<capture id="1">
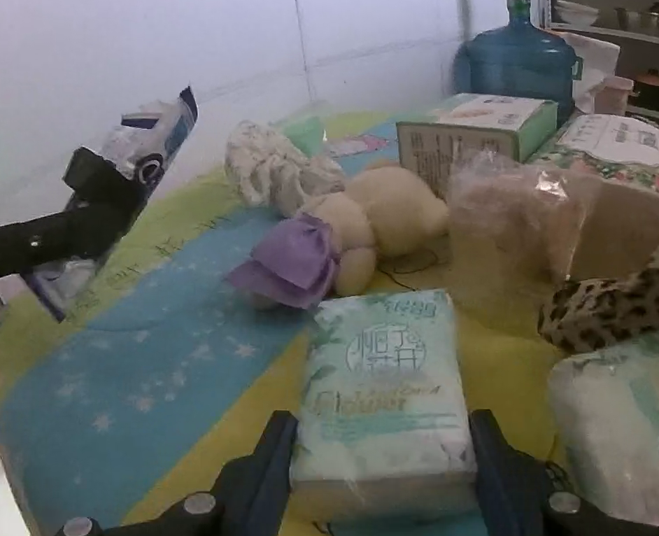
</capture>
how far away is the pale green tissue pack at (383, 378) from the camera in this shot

Seen from the camera, the pale green tissue pack at (383, 378) lies at a depth of 11.8 cm.

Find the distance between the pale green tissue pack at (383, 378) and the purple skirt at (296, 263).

The vector from the pale green tissue pack at (383, 378) to the purple skirt at (296, 263) has a length of 7.8 cm.

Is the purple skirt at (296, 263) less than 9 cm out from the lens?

No.

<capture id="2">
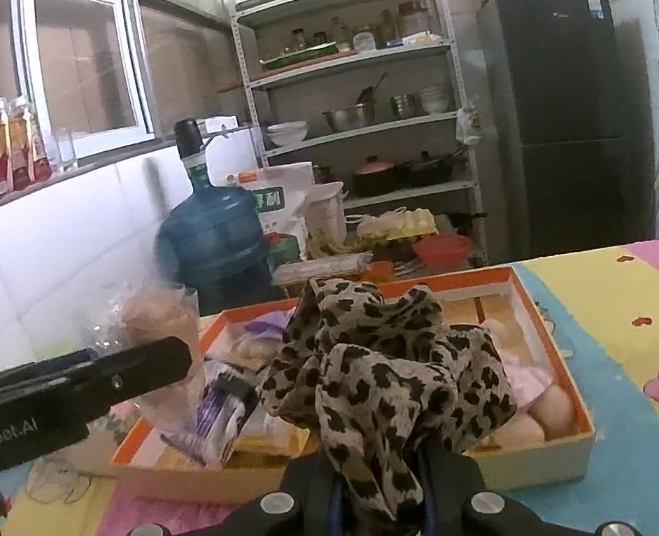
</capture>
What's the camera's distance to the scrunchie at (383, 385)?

From the lens, the scrunchie at (383, 385) is about 9.7 cm away.

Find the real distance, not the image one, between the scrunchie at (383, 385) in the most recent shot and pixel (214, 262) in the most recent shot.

The 3D distance between the scrunchie at (383, 385) in the most recent shot and pixel (214, 262) in the most recent shot comes to 107.1 cm.

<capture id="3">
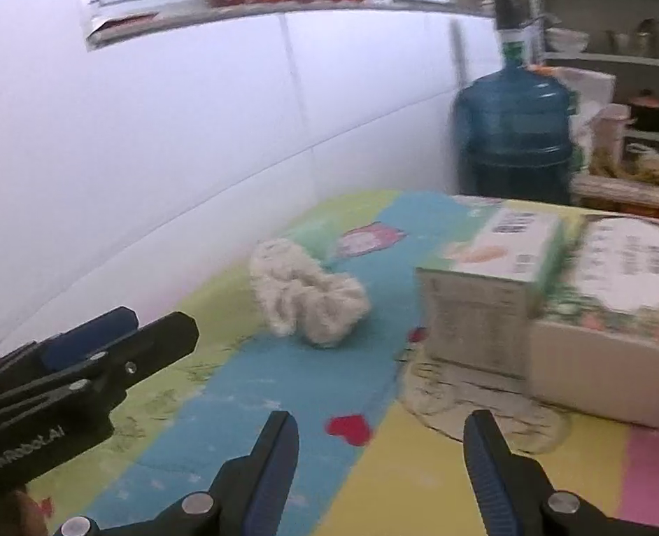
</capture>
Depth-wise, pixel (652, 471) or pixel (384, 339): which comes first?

Between pixel (652, 471) and pixel (384, 339), the one closer to the camera is pixel (652, 471).

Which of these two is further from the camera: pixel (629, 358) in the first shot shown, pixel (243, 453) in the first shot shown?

Between pixel (243, 453) in the first shot shown and pixel (629, 358) in the first shot shown, the one that lies farther from the camera is pixel (243, 453) in the first shot shown.

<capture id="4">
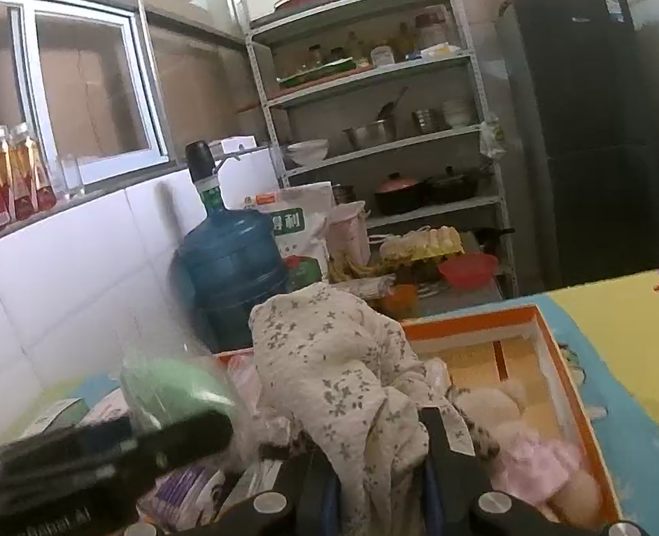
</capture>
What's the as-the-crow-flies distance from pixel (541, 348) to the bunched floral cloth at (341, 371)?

The actual distance between pixel (541, 348) and the bunched floral cloth at (341, 371) is close to 25.1 cm.

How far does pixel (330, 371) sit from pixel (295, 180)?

The 3D distance between pixel (295, 180) and pixel (330, 371) comes to 205.8 cm.

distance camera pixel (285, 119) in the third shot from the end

Pixel (285, 119) in the third shot from the end appears at a camera distance of 227.1 cm.

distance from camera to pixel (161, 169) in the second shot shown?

From the look of it, pixel (161, 169) in the second shot shown is 116.3 cm from the camera.

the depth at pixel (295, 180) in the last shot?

In camera coordinates, pixel (295, 180) in the last shot has a depth of 210.2 cm.

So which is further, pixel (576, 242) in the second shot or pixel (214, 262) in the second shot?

Comparing pixel (214, 262) in the second shot and pixel (576, 242) in the second shot, the more distant object is pixel (576, 242) in the second shot.

